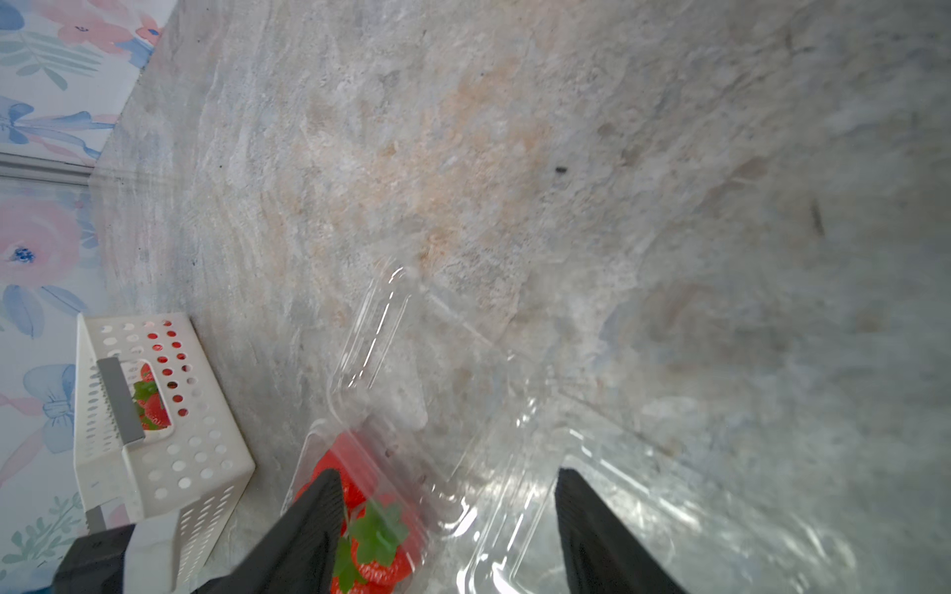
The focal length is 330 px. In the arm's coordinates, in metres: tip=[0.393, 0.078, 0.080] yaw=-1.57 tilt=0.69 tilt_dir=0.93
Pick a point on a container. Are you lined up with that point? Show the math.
Container: pixel (450, 431)
Where the gripper would land if lowered vertically: (540, 406)
Error right in the image ≈ -0.050 m
Error up in the image ≈ -0.025 m
Image right, in the arm's axes = (cos(yaw), sin(yaw)) = (cos(-1.57), sin(-1.57)) = (0.001, -1.000)
Image up, in the arm's axes = (-sin(yaw), cos(yaw)) = (1.000, 0.001)
Move = error right · image right + error up · image up = -0.050 · (0.001, -1.000) + (-0.025) · (1.000, 0.001) = (-0.025, 0.050) m
Target = tip + move = (0.393, 0.078) + (-0.025, 0.050) = (0.368, 0.128) m
Distance to move = √((-0.025)² + 0.050²) = 0.056 m
Lined up (within 0.02 m)? 0.056 ≥ 0.02, so no
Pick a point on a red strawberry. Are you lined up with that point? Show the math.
Red strawberry: pixel (153, 407)
Where the gripper would land if lowered vertically: (540, 406)
Error right in the image ≈ -0.329 m
Error up in the image ≈ -0.056 m
Image right, in the arm's axes = (cos(yaw), sin(yaw)) = (cos(-1.57), sin(-1.57)) = (0.001, -1.000)
Image up, in the arm's axes = (-sin(yaw), cos(yaw)) = (1.000, 0.001)
Move = error right · image right + error up · image up = -0.329 · (0.001, -1.000) + (-0.056) · (1.000, 0.001) = (-0.056, 0.329) m
Target = tip + move = (0.393, 0.078) + (-0.056, 0.329) = (0.337, 0.407) m
Distance to move = √((-0.056)² + 0.329²) = 0.334 m
Lined up (within 0.02 m)? 0.334 ≥ 0.02, so no
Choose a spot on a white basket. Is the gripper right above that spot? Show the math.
White basket: pixel (183, 467)
Where the gripper would land if lowered vertically: (540, 406)
Error right in the image ≈ -0.287 m
Error up in the image ≈ -0.097 m
Image right, in the arm's axes = (cos(yaw), sin(yaw)) = (cos(-1.57), sin(-1.57)) = (0.001, -1.000)
Image up, in the arm's axes = (-sin(yaw), cos(yaw)) = (1.000, 0.001)
Move = error right · image right + error up · image up = -0.287 · (0.001, -1.000) + (-0.097) · (1.000, 0.001) = (-0.097, 0.287) m
Target = tip + move = (0.393, 0.078) + (-0.097, 0.287) = (0.296, 0.365) m
Distance to move = √((-0.097)² + 0.287²) = 0.303 m
Lined up (within 0.02 m)? 0.303 ≥ 0.02, so no
